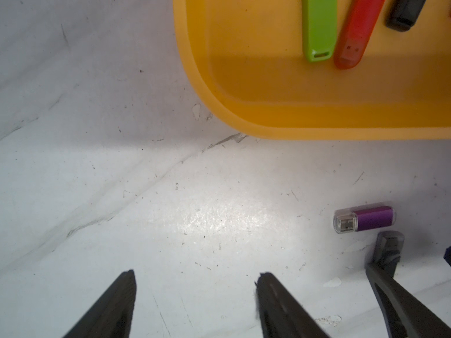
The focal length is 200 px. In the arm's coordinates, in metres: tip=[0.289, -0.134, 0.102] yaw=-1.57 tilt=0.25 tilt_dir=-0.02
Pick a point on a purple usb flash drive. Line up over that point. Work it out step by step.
Purple usb flash drive: at (362, 220)
Spot straight below the gripper: (199, 209)
Gap right in the image: about 0.143 m
Gap up in the image: about -0.007 m
Image right, in the arm's axes = (cos(yaw), sin(yaw)) = (cos(-1.57), sin(-1.57)) = (0.001, -1.000)
Image up, in the arm's axes = (-sin(yaw), cos(yaw)) = (1.000, 0.001)
Move = gap right * image right + gap up * image up = 0.143 * (0.001, -1.000) + (-0.007) * (1.000, 0.001) = (-0.007, -0.143) m
Goal = tip + move = (0.289, -0.134) + (-0.007, -0.143) = (0.282, -0.277) m
Length of the move = sqrt((-0.007)^2 + (-0.143)^2) = 0.143 m
Lined up before the move (within 0.02 m)? 0.143 >= 0.02, so no
